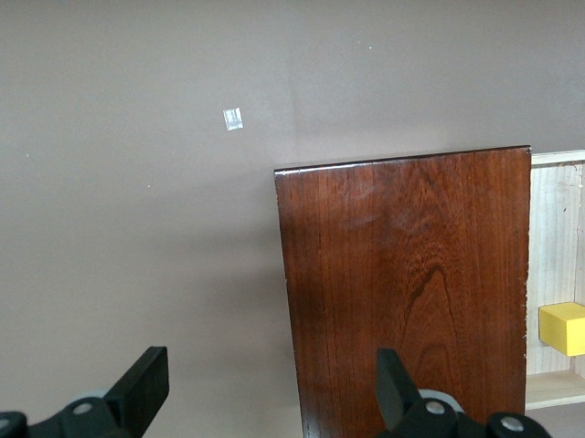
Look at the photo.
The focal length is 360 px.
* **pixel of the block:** [564, 329]
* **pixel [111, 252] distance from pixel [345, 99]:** 43.9 cm
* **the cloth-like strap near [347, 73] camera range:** No cloth-like strap in this image
